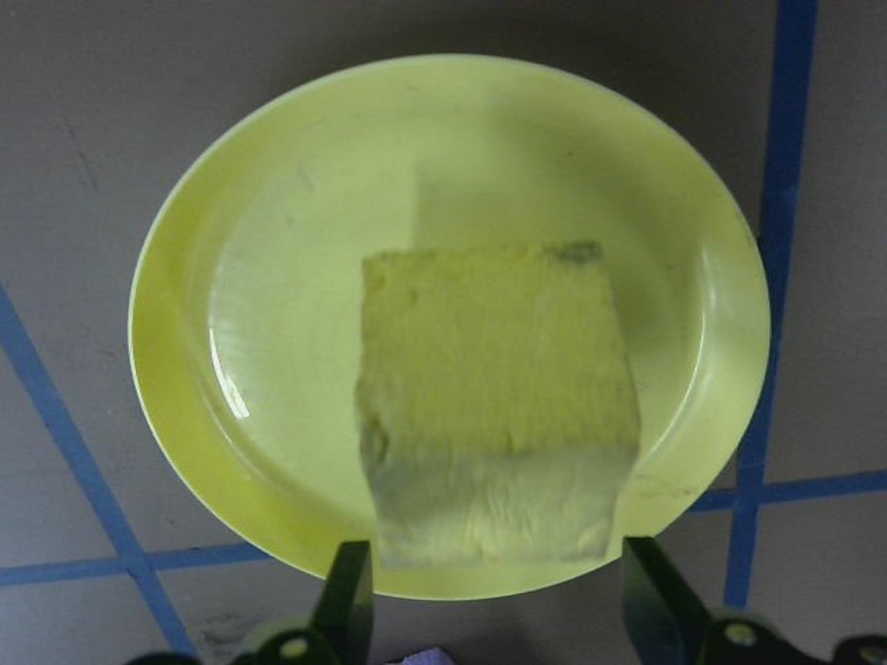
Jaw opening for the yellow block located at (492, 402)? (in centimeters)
roughly 6.0 cm
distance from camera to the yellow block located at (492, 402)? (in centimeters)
Maybe 13.7 cm.
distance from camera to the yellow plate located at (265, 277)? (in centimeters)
Its depth is about 19.0 cm.
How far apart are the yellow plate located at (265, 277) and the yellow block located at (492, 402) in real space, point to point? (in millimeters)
My estimate is 89 mm.
